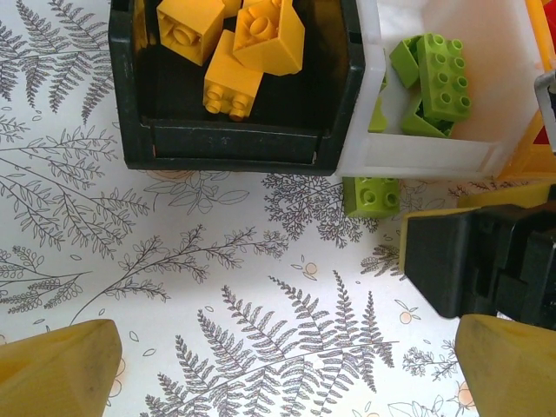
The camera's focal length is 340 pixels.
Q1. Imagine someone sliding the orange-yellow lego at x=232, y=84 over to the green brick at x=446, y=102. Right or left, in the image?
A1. Right

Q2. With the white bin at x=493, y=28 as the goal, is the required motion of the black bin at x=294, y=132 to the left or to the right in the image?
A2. Right

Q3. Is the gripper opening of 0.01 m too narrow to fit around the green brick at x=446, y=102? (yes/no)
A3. Yes

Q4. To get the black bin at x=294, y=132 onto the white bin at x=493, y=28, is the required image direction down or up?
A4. Up

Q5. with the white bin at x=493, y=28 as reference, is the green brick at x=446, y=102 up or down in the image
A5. Down

